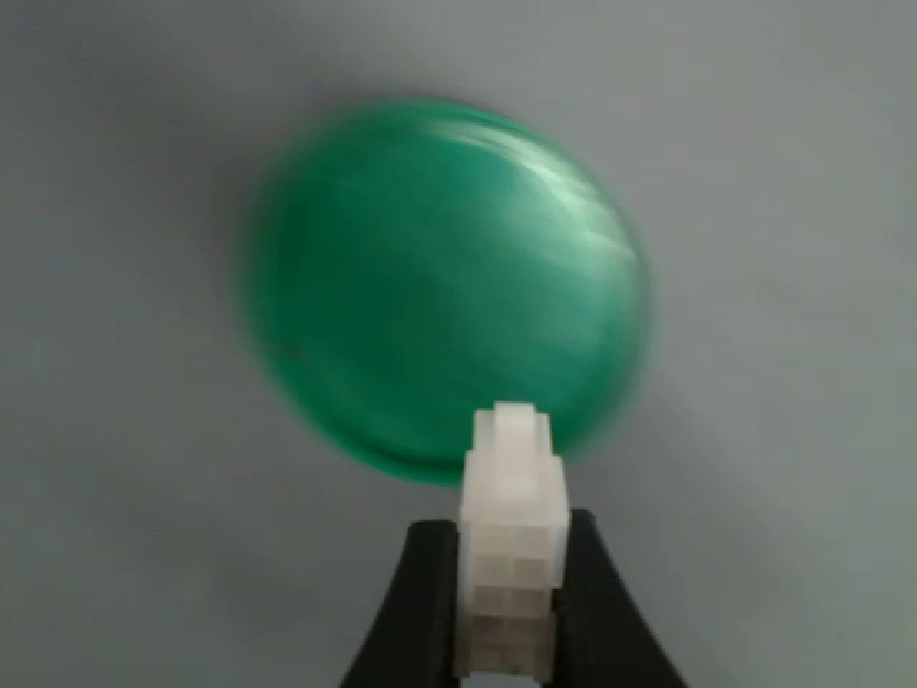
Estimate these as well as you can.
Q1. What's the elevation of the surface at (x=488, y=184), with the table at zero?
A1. Its height is 0.0 inches.

